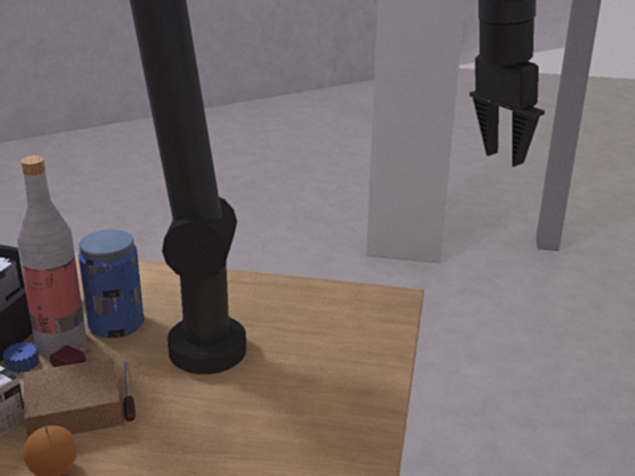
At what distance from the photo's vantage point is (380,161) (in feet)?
9.481

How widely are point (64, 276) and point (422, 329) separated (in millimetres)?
1636

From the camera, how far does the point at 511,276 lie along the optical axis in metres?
2.957

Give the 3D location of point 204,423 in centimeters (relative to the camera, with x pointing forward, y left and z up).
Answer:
(110.2, 15.1, -24.9)

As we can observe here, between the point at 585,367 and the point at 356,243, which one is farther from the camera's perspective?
the point at 356,243

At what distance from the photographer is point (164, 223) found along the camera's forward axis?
10.810 ft

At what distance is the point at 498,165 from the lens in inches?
152.94

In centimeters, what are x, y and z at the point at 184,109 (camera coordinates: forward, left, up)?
(103.8, 16.8, 16.2)

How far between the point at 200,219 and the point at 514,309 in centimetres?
186.5

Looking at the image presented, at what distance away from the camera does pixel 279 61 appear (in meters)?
4.688

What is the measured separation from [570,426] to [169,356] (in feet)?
4.590

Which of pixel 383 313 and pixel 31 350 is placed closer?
pixel 31 350

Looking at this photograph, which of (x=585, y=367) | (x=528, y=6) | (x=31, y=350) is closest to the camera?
(x=528, y=6)

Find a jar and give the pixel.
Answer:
[111,283]

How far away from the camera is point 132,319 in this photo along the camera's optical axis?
1.273 metres

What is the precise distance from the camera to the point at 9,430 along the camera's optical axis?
1081 mm

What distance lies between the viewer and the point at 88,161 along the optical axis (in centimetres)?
386.4

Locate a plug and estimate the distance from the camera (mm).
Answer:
(68,356), 1192 mm

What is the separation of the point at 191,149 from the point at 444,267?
6.745 ft
